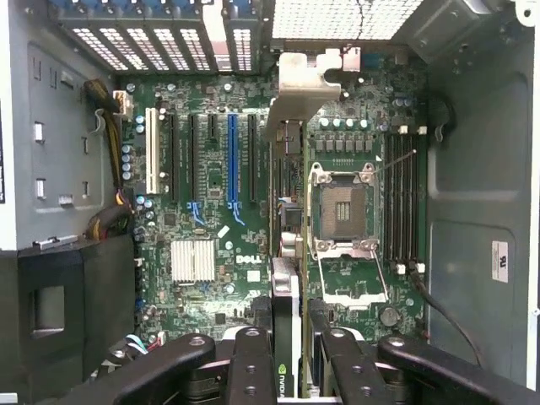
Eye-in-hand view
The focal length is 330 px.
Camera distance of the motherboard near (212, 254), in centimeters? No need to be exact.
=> 34
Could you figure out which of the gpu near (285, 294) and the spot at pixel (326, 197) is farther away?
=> spot at pixel (326, 197)
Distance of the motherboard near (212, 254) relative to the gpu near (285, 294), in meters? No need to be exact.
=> 0.22
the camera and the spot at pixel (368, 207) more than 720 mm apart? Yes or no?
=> no
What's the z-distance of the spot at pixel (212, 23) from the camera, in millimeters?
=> 243
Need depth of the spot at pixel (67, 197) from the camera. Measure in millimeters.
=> 259
